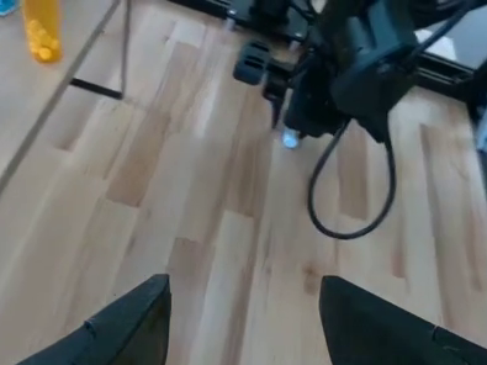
<question>Suppose the small orange bottle at 37,28 and a cup placed at the exact middle of the image trade positions. Which way does the cup travel, right or left?</question>
<answer>left</answer>
<question>Suppose the image is mirrored so that its left and right trade places. Is the small orange bottle at 37,28 then on the left or right side?</question>
<answer>right</answer>
